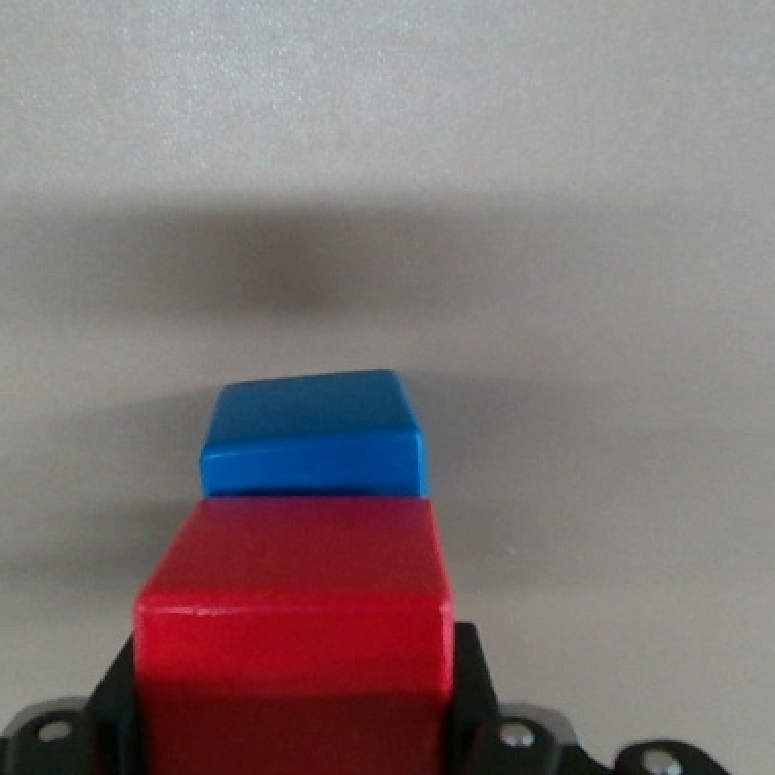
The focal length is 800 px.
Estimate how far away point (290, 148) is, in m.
0.201
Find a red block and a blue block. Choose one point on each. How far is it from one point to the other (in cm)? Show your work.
Red block: pixel (298, 622), depth ≈ 12.4 cm
Blue block: pixel (324, 433), depth ≈ 17.7 cm
Gap in the image plane ≈ 2.6 cm
Depth gap = 17.7 − 12.4 = 5.3 cm
Total distance = √(gap in the image plane² + depth gap²) = √(2.6² + 5.3²) = 5.9 cm
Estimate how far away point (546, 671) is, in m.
0.250
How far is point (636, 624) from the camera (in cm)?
24.8
